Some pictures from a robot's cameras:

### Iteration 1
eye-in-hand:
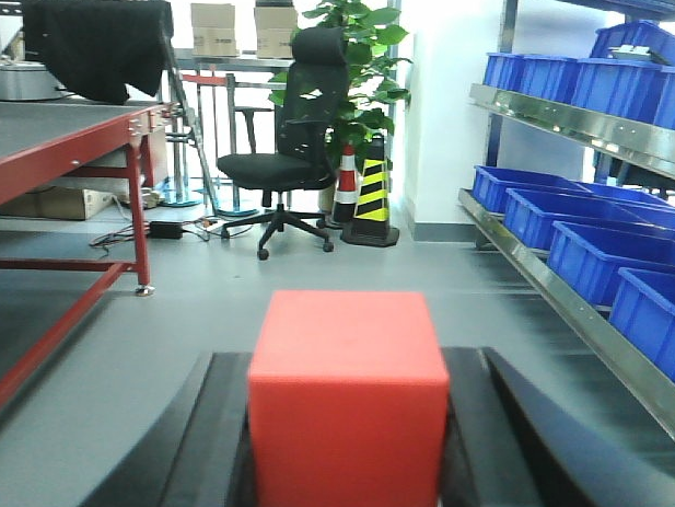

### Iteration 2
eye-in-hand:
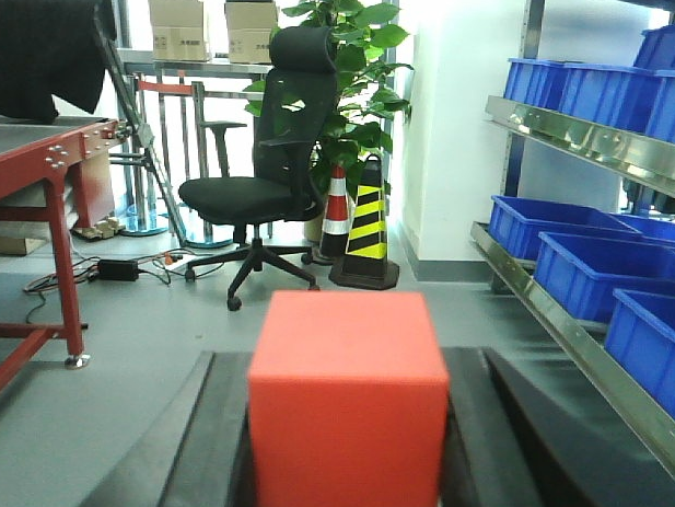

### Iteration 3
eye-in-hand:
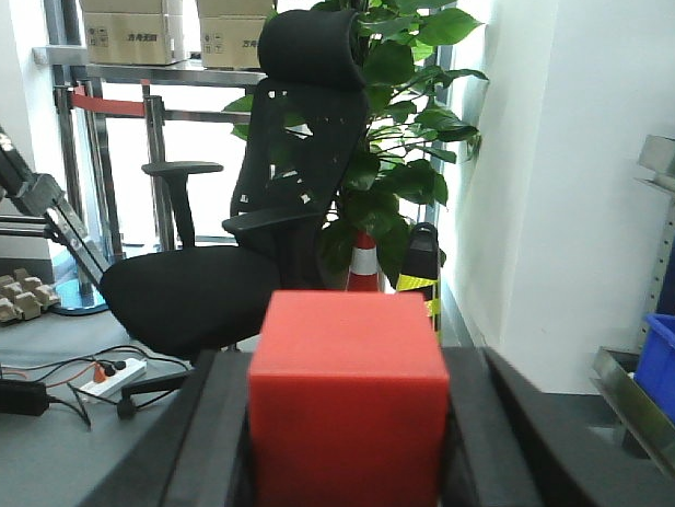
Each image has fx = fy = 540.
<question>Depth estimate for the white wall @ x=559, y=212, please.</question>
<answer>1.37 m</answer>
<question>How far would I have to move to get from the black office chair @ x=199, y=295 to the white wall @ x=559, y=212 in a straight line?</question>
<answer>0.92 m</answer>
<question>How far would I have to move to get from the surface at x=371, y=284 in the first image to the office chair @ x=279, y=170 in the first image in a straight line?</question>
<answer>0.74 m</answer>
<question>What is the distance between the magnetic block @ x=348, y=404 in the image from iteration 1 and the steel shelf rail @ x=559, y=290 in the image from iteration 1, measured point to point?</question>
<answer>1.76 m</answer>
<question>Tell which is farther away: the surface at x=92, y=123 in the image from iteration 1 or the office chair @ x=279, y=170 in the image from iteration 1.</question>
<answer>the office chair @ x=279, y=170 in the image from iteration 1</answer>
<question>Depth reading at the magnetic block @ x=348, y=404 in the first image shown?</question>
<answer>0.08 m</answer>
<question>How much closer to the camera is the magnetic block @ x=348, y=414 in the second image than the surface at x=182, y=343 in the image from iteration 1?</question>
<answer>1.96 m</answer>
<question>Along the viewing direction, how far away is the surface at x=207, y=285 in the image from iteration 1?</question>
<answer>2.52 m</answer>
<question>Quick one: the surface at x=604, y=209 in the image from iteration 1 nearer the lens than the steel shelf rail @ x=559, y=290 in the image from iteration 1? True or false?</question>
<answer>false</answer>
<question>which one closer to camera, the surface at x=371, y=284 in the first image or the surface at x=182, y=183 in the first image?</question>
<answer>the surface at x=371, y=284 in the first image</answer>
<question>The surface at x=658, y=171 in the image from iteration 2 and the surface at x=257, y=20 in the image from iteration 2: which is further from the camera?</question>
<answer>the surface at x=257, y=20 in the image from iteration 2</answer>
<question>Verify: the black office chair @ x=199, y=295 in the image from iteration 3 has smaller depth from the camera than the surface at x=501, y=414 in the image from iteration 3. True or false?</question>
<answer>false</answer>
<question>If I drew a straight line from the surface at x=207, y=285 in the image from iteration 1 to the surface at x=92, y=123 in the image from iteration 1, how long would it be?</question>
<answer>0.88 m</answer>
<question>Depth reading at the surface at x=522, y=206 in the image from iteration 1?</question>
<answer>2.10 m</answer>
